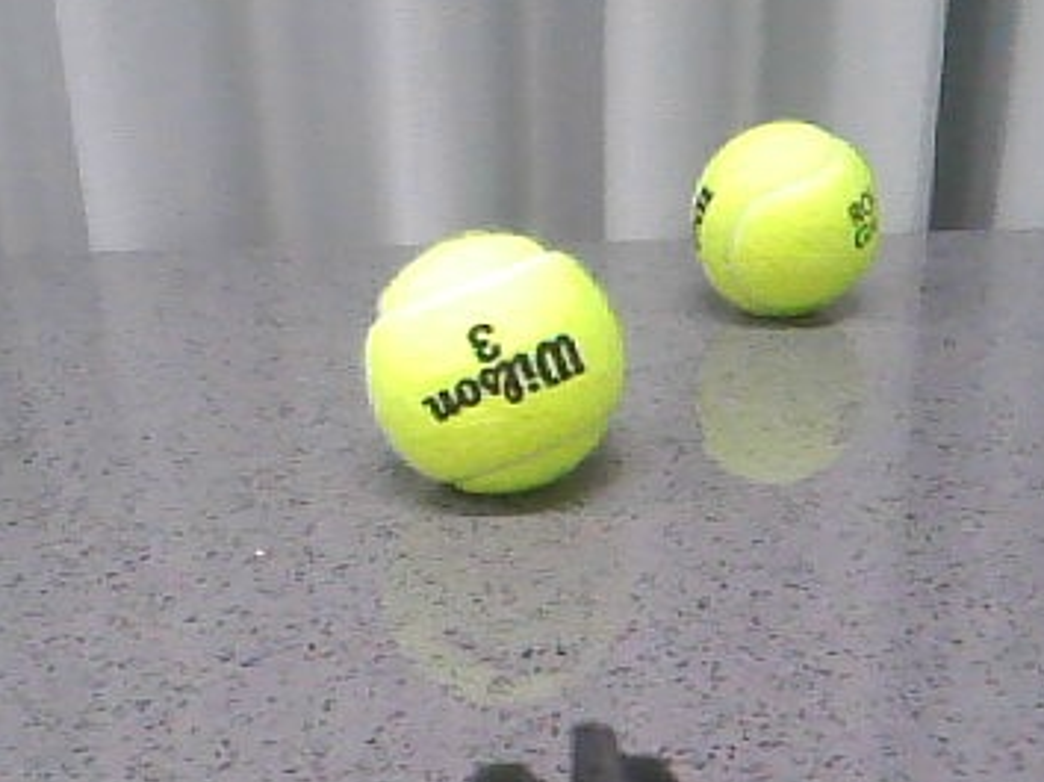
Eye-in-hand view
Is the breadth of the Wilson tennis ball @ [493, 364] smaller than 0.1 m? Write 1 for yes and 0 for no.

1

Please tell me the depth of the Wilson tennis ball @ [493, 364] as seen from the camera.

That's 36.0 cm.

